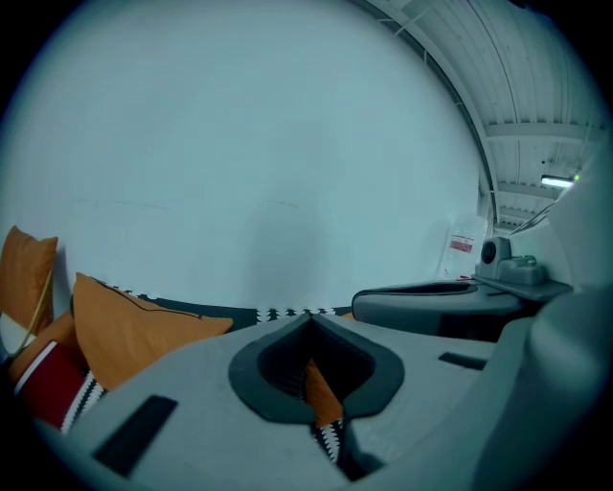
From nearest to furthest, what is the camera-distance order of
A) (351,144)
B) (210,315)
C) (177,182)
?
1. (177,182)
2. (210,315)
3. (351,144)

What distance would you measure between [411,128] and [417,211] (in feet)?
1.539

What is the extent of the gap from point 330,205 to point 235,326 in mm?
519

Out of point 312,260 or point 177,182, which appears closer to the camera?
point 177,182

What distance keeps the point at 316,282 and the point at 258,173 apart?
1.422 feet

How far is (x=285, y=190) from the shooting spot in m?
0.438

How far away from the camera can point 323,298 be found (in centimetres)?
57.6

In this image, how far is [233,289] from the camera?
17.37 inches

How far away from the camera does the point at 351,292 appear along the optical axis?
2.044ft

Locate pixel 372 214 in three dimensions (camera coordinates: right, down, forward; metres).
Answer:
(0.273, -0.126, 0.575)

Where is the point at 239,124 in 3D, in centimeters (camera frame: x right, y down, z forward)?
(-20.4, -36.2, 34.0)

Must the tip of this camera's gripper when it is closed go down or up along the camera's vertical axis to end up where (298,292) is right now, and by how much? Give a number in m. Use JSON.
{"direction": "down", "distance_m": 0.132}

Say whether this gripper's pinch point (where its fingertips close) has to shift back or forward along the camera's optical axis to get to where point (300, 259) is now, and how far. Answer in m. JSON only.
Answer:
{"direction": "forward", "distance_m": 0.396}

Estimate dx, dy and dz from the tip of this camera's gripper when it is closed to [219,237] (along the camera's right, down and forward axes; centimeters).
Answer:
(-27.1, -7.3, 28.6)

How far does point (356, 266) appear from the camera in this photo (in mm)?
603

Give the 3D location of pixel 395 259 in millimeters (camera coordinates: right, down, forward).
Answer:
(458, 80, 688)

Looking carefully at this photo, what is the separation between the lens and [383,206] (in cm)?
59.0

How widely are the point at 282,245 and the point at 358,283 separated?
0.396m

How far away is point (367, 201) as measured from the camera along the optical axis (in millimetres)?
554

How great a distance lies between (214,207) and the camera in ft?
1.221

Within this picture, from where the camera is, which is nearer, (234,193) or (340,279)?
(234,193)

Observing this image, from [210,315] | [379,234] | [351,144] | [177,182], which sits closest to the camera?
[177,182]

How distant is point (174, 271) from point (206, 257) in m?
0.123

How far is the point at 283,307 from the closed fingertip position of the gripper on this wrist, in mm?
462

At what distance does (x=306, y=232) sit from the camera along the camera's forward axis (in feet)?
1.614

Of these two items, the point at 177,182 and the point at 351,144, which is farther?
the point at 351,144

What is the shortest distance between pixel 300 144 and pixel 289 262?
15.67 inches
